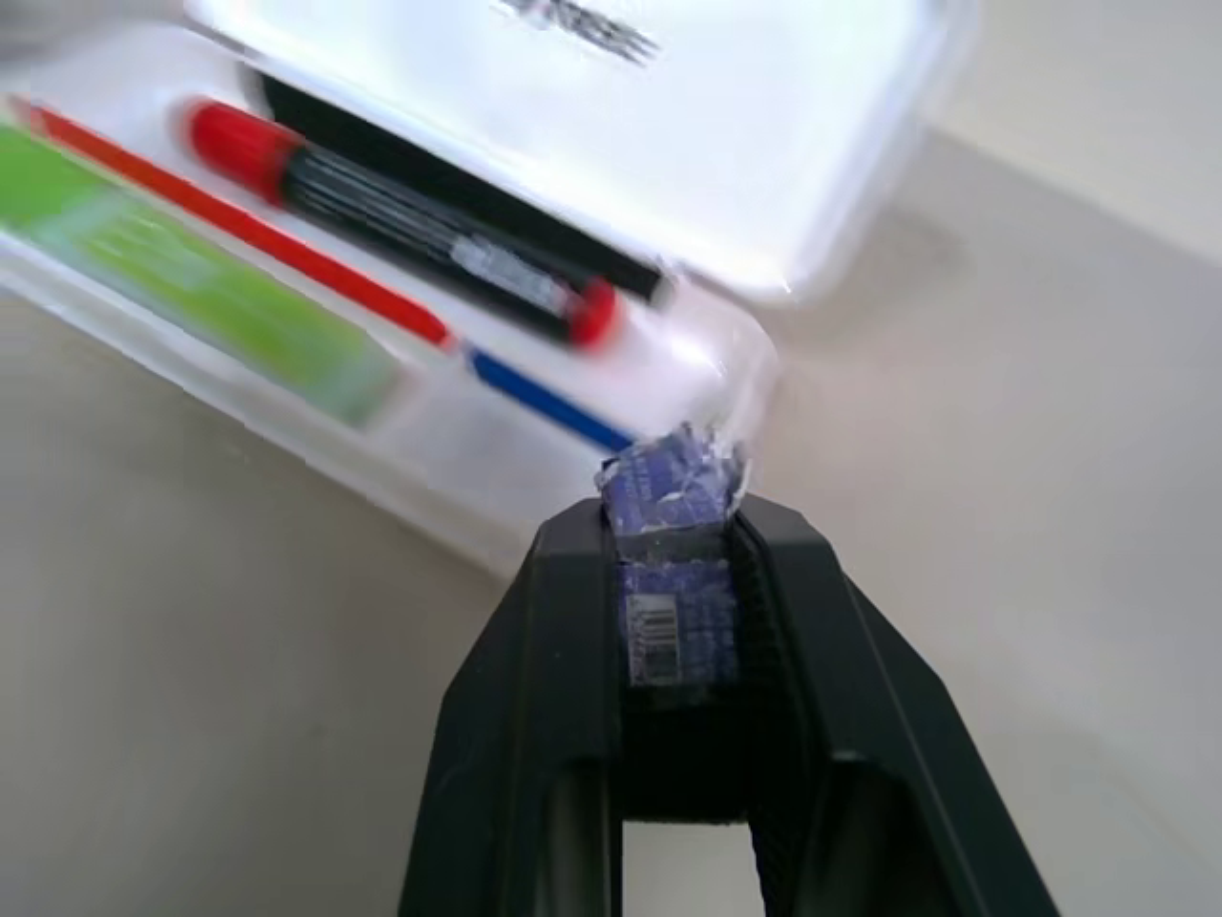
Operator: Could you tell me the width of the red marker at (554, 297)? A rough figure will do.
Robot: 2 centimeters.
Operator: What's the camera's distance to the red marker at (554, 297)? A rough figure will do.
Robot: 20 centimeters.
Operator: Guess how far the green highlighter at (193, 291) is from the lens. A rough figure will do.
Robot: 18 centimeters.
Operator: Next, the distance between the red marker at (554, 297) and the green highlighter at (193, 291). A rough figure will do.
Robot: 9 centimeters.
